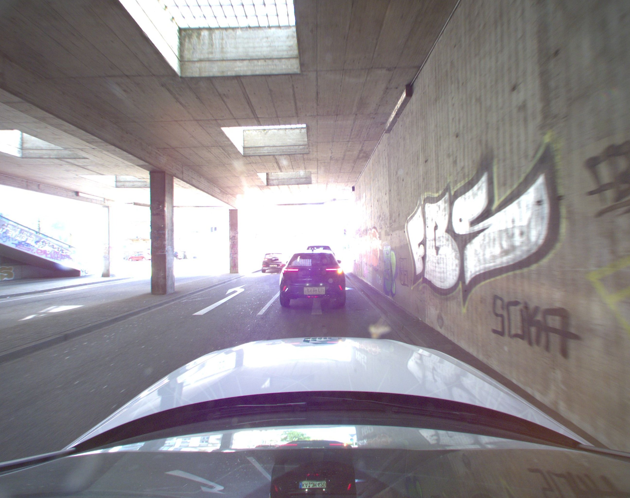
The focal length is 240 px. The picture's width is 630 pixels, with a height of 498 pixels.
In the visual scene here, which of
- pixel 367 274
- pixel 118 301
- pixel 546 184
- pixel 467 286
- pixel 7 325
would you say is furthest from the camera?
pixel 367 274

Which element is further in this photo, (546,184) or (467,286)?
(467,286)

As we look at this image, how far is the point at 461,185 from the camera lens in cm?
333

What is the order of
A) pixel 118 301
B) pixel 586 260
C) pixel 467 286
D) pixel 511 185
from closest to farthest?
pixel 586 260 → pixel 511 185 → pixel 467 286 → pixel 118 301

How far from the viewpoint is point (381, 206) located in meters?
7.53

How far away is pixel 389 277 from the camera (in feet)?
22.3

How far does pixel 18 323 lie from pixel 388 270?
876cm

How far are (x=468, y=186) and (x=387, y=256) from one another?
391cm

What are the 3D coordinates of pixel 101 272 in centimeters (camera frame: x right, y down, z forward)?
(-1369, 154, 1480)

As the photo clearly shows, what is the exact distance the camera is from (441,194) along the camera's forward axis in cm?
386

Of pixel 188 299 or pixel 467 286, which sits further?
pixel 188 299

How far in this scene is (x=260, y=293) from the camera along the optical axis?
8.24 meters

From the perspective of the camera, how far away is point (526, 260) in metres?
2.32

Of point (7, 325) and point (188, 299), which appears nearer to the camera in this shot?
point (7, 325)

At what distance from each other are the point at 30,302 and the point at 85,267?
9.20m

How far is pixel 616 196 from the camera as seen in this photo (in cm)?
161

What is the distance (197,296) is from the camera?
26.1 feet

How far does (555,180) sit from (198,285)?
10586 mm

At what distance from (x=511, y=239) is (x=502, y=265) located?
30 cm

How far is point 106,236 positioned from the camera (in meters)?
14.8

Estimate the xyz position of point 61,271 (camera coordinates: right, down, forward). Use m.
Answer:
(-16.16, 1.47, 14.77)

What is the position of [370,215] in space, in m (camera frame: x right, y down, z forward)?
(1.98, -1.22, 9.09)

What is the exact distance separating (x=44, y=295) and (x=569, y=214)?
1482 cm
